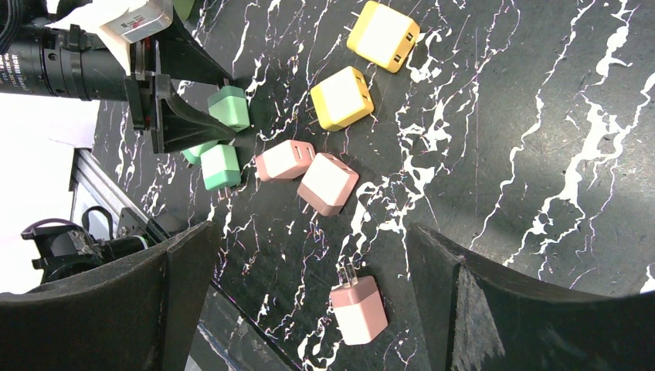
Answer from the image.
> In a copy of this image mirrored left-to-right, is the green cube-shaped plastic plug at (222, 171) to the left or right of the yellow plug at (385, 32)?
Right
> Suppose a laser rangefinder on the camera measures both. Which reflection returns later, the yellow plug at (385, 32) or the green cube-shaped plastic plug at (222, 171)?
The green cube-shaped plastic plug
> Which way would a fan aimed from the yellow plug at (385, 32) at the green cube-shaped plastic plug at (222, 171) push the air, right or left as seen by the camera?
Left
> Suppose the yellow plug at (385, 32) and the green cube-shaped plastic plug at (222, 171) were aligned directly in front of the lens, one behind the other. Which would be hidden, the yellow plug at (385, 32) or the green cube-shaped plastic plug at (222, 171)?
The green cube-shaped plastic plug
